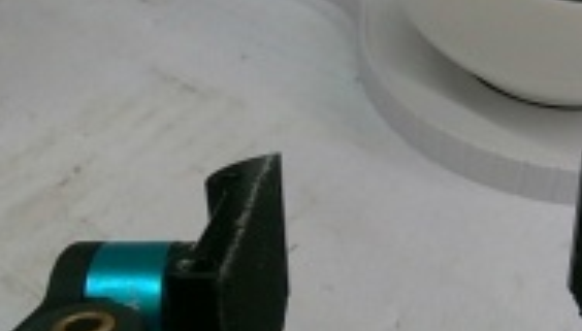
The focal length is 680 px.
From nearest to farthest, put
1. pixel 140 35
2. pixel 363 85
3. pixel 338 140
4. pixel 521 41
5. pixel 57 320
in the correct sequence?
1. pixel 57 320
2. pixel 521 41
3. pixel 338 140
4. pixel 363 85
5. pixel 140 35

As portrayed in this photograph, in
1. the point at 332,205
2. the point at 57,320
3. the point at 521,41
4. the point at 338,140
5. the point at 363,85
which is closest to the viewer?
the point at 57,320

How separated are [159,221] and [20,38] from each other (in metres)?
0.135

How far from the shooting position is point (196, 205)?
228 mm

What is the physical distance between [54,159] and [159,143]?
3.7 cm

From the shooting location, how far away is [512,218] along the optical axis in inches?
8.27

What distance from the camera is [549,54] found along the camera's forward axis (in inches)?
7.42

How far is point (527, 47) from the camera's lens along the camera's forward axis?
190mm

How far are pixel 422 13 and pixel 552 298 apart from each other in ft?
0.315

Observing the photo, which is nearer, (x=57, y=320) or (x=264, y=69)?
(x=57, y=320)

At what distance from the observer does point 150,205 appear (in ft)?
0.756

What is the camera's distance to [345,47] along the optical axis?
287 mm

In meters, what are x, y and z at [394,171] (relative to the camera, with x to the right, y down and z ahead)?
(0.036, 0.002, 0.231)

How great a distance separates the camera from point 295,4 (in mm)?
315

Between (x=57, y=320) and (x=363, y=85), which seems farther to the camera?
(x=363, y=85)

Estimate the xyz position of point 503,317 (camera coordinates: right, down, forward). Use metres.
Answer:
(0.061, 0.043, 0.184)

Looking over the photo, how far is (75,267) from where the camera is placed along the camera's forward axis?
0.088 m

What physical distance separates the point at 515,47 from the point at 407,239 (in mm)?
66

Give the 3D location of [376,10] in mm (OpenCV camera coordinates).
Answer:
(35, -62, 279)

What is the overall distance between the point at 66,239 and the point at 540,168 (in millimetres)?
153

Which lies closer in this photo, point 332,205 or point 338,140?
point 332,205

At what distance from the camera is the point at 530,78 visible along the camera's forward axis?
0.203 meters

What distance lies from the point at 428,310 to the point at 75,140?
0.145 meters
